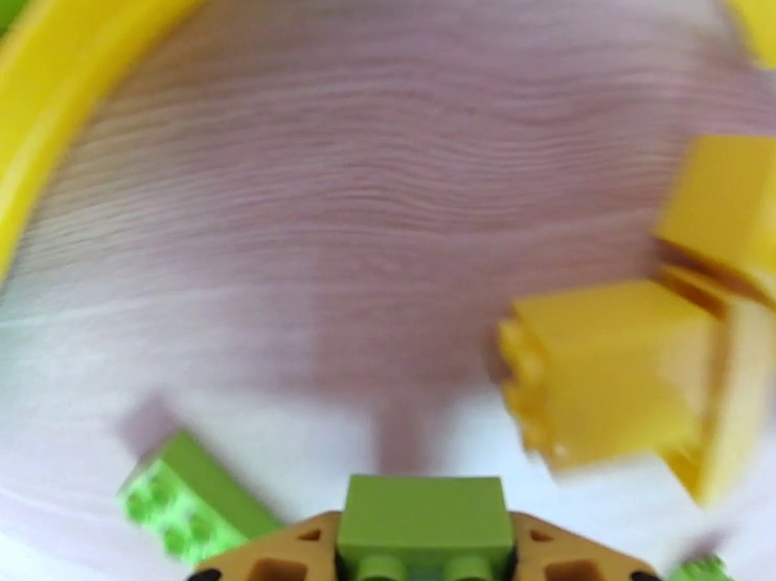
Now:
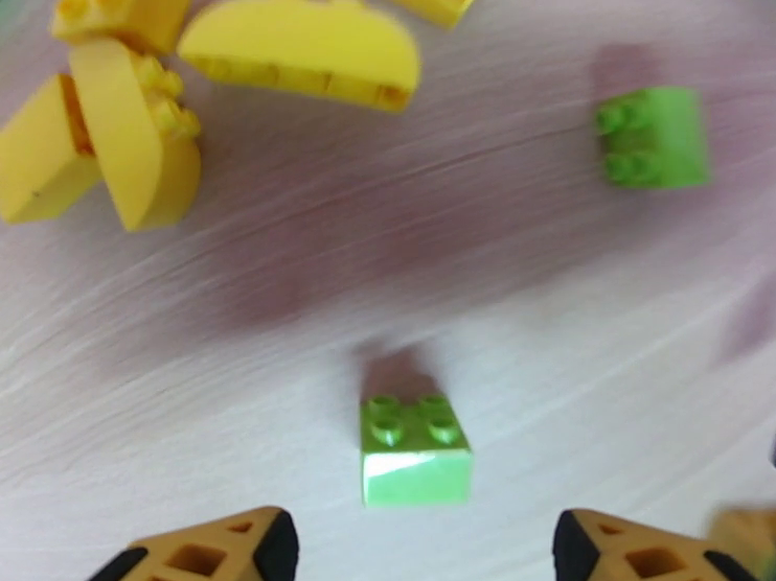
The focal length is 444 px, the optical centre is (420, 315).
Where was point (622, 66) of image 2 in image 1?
out of view
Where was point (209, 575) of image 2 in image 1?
on the gripper
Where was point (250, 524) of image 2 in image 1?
on the gripper
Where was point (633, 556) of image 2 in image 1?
on the gripper
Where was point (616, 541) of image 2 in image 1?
on the gripper
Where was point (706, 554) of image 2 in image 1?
on the gripper
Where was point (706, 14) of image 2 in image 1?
out of view
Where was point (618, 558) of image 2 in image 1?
on the gripper
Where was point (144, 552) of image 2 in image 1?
on the gripper
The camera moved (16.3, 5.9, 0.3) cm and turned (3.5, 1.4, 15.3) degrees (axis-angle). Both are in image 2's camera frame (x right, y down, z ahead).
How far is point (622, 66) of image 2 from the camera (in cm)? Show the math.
Same point in image 1: out of view, so can't triangulate
Estimated depth ≈ 12.8 cm
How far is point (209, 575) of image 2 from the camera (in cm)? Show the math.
Same point in image 1: it moves with the camera, so can't triangulate
Estimated depth ≈ 7.1 cm
